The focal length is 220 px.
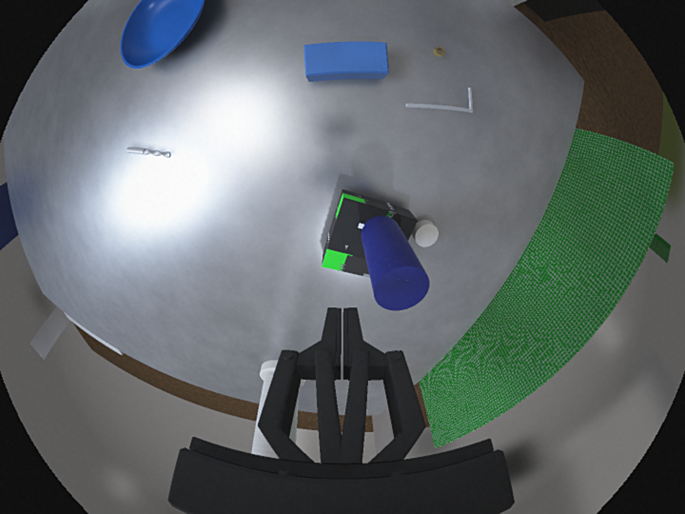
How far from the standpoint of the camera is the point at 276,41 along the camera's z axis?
132 mm

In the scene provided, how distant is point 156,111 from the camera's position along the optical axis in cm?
15.0

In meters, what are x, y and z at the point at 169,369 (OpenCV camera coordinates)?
(-0.475, 0.310, 0.434)

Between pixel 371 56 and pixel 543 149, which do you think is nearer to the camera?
pixel 371 56

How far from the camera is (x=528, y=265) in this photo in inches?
16.03

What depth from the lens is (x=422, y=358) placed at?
1.268 ft

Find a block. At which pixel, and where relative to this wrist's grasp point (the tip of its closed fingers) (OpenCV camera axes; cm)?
[345,61], offset (0.3, -18.7, 1.2)

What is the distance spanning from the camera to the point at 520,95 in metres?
0.151

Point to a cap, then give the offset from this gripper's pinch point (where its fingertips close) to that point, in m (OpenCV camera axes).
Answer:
(425,233), offset (0.090, -0.058, 0.113)

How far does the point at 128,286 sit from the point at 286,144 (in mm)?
385

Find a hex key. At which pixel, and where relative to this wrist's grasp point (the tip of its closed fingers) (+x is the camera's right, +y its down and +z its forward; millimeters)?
[445, 107], offset (100, -177, 49)

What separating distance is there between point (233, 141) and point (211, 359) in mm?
418

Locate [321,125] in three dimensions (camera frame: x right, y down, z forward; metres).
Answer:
(-0.020, -0.121, 0.182)

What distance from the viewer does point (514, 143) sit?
0.602 feet

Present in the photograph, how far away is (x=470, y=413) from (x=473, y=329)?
0.802 feet

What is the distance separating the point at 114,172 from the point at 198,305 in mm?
240

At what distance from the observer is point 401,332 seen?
0.337 m

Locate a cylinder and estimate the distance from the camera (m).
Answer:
(393, 266), 0.135 m

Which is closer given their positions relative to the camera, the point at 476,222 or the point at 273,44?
the point at 273,44

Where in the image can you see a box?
(350, 230)

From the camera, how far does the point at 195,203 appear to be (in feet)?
0.701

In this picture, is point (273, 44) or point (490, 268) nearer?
point (273, 44)

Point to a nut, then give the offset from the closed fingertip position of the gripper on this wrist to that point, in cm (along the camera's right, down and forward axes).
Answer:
(441, 50), offset (9.6, -23.0, 1.7)
